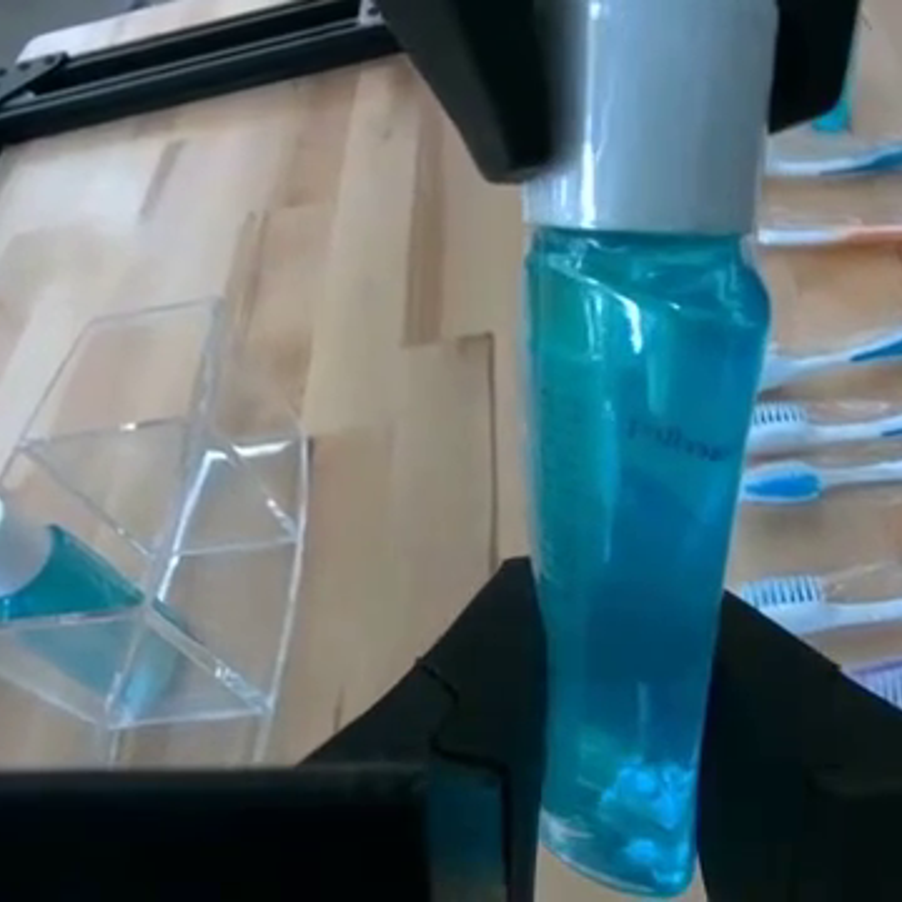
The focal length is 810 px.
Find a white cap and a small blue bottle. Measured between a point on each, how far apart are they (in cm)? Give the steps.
White cap: pixel (662, 63), depth ≈ 6.6 cm
Small blue bottle: pixel (647, 289), depth ≈ 7.0 cm
Difference across the image ≈ 1.8 cm
Depth difference = 7.0 − 6.6 = 0.4 cm
Straight-line distance = √(difference across the image² + depth difference²) = √(1.8² + 0.4²) = 1.8 cm
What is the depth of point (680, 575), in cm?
7.9
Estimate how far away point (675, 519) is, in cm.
7.7
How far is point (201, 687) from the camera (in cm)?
28.8
